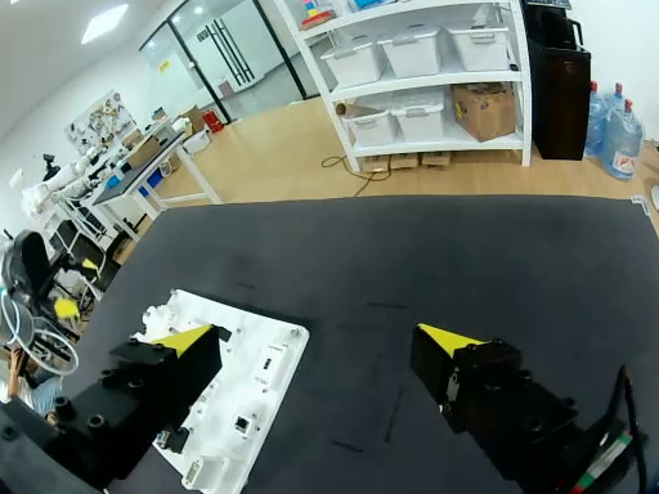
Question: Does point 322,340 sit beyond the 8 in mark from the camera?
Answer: Yes.

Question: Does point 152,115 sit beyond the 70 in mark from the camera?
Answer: Yes.

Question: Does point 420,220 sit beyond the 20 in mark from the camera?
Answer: No.

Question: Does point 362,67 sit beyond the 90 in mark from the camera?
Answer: No.

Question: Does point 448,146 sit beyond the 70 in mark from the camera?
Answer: No.

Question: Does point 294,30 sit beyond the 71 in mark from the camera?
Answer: No.

